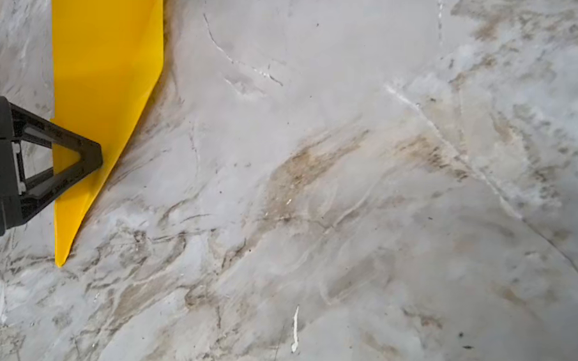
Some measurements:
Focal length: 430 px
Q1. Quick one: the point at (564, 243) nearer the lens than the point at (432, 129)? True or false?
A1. true

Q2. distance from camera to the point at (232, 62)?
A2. 27.7 centimetres

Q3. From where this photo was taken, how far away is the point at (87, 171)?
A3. 29.4 centimetres

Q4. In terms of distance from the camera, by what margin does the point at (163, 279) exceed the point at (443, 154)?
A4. 5.6 centimetres

